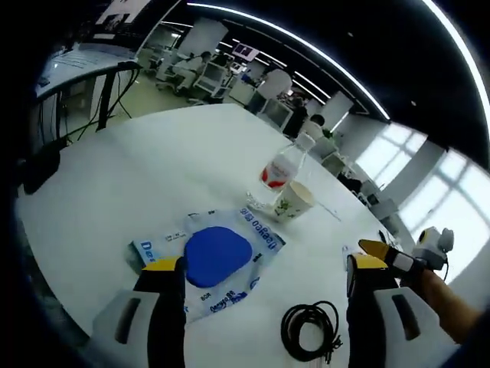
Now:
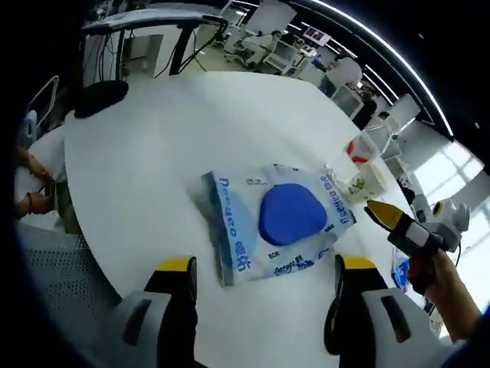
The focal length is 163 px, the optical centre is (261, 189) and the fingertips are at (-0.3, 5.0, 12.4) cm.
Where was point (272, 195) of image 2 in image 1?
[192, 243]
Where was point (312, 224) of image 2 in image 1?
[237, 259]
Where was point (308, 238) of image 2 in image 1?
[236, 273]
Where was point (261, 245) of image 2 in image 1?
[192, 291]
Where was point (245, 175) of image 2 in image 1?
[163, 233]
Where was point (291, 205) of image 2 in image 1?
[211, 249]
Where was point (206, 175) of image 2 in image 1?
[130, 244]
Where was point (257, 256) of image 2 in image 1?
[191, 301]
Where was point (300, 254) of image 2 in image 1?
[231, 289]
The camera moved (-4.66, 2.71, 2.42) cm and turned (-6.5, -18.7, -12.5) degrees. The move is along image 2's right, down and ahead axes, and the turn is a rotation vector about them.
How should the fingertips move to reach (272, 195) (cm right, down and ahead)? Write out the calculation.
Same point in image 1: (192, 243)
Lens distortion: too large to triangulate
Depth ≈ 18.6 cm
Right of the camera = (x - centre x) × depth / focal length = (272 - 261) × 18.6 / 163 = 1.3 cm
Down from the camera = (y - centre y) × depth / focal length = (195 - 189) × 18.6 / 163 = 0.7 cm
From the fingertips = (right, down, depth) - fingertips = (1.3, 0.7, 18.6) - (-0.3, 5.0, 12.4) = (1.6, -4.3, 6.2) cm
Between the fingers? no
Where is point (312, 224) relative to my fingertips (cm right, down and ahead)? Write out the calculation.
Same point in image 1: (237, 259)
Lens distortion: too large to triangulate
Depth ≈ 19.9 cm
Right of the camera ≈ 6.7 cm
Down from the camera ≈ 4.5 cm
From the fingertips = (right, down, depth) - fingertips = (6.7, 4.5, 19.9) - (-0.3, 5.0, 12.4) = (7.0, -0.5, 7.5) cm
Between the fingers? no
